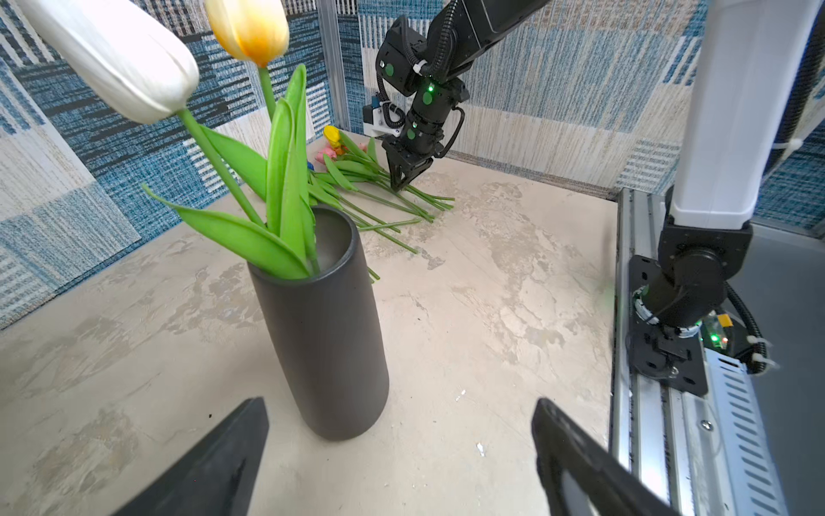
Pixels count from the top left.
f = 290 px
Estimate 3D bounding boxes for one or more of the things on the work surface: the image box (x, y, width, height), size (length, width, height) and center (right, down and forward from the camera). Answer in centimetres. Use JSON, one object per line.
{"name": "dark gray cylindrical vase", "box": [248, 205, 141, 235], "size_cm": [8.5, 6.1, 21.4], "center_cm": [-5.5, 7.7, 24.3]}

